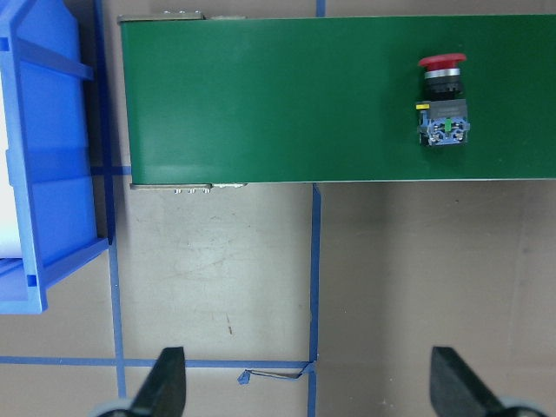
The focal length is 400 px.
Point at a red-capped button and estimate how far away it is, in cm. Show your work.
Position in the image: (445, 61)
Opposite edges: (420, 65), (465, 58)
Span in pixels = √((465 − 420)² + (65 − 58)²) = 46 px
True span ≈ 4.0 cm
Depth = focal length × true span / span in pixels = 400 × 4.0 / 46 = 34.8 cm
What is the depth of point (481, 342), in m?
0.491
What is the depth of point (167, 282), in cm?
48.3
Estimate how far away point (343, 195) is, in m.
0.462
